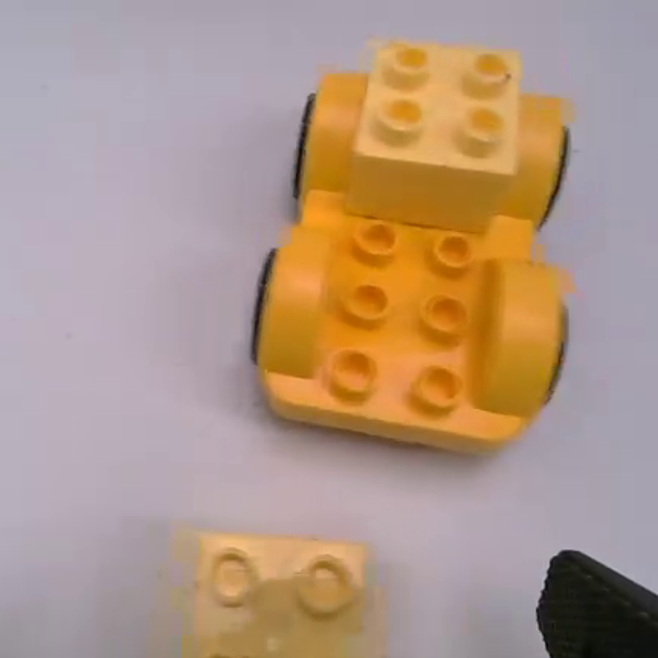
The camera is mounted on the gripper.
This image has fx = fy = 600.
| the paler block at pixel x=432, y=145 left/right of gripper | right |
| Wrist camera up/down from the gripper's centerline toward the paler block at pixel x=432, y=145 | up |
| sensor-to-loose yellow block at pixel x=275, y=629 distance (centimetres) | 10 |
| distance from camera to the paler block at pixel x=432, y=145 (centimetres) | 12 |
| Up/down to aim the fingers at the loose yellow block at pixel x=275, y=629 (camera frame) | down |
